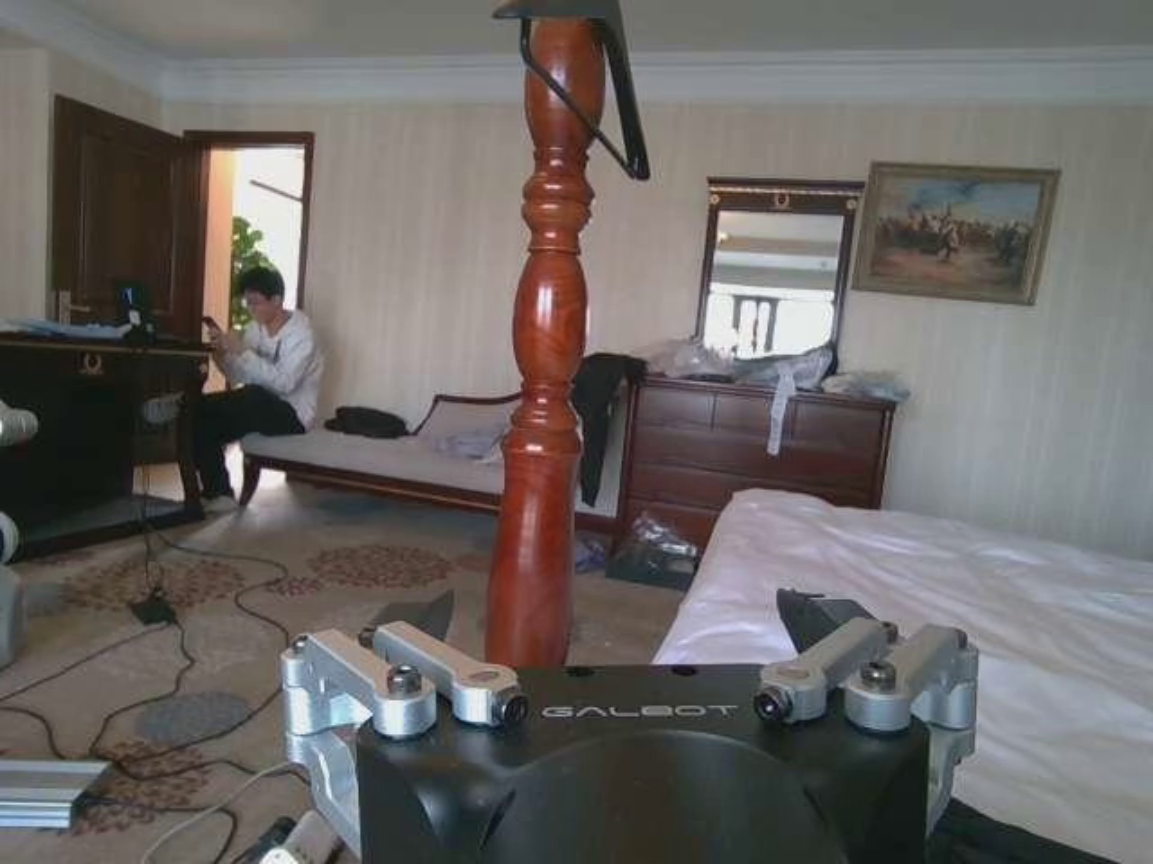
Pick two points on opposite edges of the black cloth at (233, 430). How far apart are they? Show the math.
Real size ≈ 48.9 cm
Edge pixels: (196, 465), (274, 395)
Size in pixels = sqrt((274 - 196)^2 + (465 - 395)^2) = 105 px
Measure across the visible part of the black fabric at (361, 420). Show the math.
Real size ≈ 40.6 cm
Edge pixels: (335, 416), (406, 429)
Size in pixels = sqrt((406 - 335)^2 + (429 - 416)^2) = 72 px
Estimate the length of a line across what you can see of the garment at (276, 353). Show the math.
Real size ≈ 43.1 cm
Edge pixels: (244, 334), (320, 379)
Size in pixels = sqrt((320 - 244)^2 + (379 - 334)^2) = 88 px
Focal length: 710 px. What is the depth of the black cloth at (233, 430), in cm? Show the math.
Distance from the camera = focal length * real size / size in pixels = 710 * 48.9 / 105 = 330.7 cm
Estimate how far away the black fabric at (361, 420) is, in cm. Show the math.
Distance from the camera = focal length * real size / size in pixels = 710 * 40.6 / 72 = 400.4 cm
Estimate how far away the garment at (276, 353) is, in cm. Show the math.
Distance from the camera = focal length * real size / size in pixels = 710 * 43.1 / 88 = 347.7 cm
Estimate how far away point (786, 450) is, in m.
3.191
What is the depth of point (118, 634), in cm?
203.8
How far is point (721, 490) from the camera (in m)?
3.279
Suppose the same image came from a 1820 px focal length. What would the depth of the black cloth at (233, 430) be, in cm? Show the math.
Distance from the camera = focal length * real size / size in pixels = 1820 * 48.9 / 105 = 847.6 cm
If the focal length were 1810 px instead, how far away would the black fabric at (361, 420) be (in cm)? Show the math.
Distance from the camera = focal length * real size / size in pixels = 1810 * 40.6 / 72 = 1020.6 cm
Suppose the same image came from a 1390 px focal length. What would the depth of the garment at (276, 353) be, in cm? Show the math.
Distance from the camera = focal length * real size / size in pixels = 1390 * 43.1 / 88 = 680.8 cm
